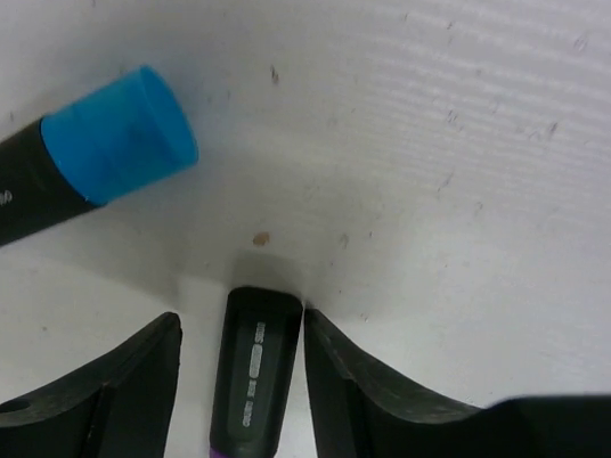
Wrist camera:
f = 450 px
> From the camera's view, which side of the blue-capped marker at <50, 179> faces away from the purple-capped marker at <253, 395>, right or left, so a sideways reach there won't hit the purple-capped marker at <253, 395>?
Left
> If the blue-capped marker at <50, 179> tows the purple-capped marker at <253, 395> behind it, which way is the pair heading in the image, left or right?
Left
> If the robot collected items in top-down order as shown in the photo, which of the purple-capped marker at <253, 395> or the blue-capped marker at <50, 179> would be collected later?
The purple-capped marker
